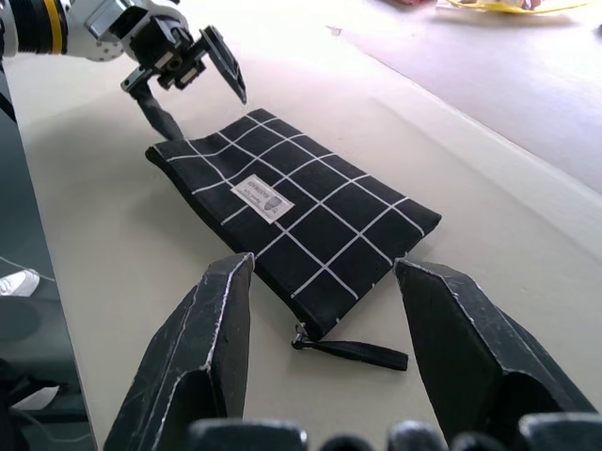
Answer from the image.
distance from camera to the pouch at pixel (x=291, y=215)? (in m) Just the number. 0.265
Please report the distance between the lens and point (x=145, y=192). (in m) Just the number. 0.314
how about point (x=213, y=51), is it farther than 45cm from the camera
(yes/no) no
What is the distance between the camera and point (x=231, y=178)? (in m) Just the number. 0.296
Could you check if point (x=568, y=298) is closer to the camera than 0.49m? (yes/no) yes
